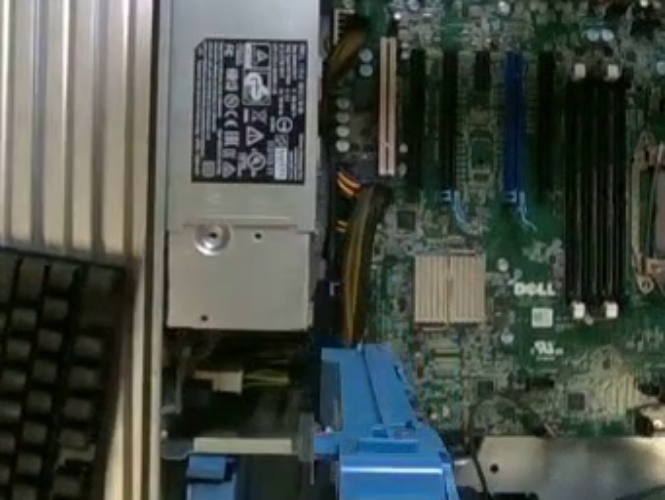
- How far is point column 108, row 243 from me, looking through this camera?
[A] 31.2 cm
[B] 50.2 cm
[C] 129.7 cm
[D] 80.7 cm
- [B]
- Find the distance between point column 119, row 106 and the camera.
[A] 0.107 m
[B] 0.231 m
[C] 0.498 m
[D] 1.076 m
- [C]
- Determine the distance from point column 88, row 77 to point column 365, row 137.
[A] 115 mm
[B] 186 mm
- [B]
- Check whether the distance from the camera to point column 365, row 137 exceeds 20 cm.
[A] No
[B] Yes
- [B]
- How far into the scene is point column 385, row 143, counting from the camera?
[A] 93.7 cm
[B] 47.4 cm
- [B]
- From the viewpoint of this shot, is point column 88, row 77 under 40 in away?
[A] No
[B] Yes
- [B]
